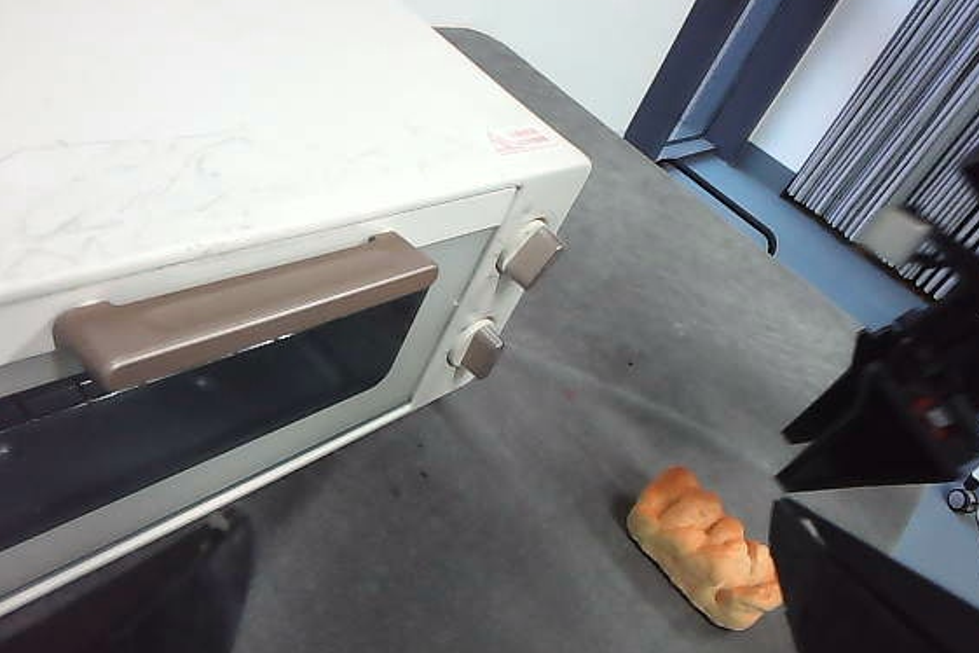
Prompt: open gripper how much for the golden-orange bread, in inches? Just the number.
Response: 2.2

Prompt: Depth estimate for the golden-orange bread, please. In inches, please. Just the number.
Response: 18.7

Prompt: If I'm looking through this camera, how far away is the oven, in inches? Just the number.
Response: 11.1

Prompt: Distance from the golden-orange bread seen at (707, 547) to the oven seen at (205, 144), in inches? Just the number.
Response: 14.0

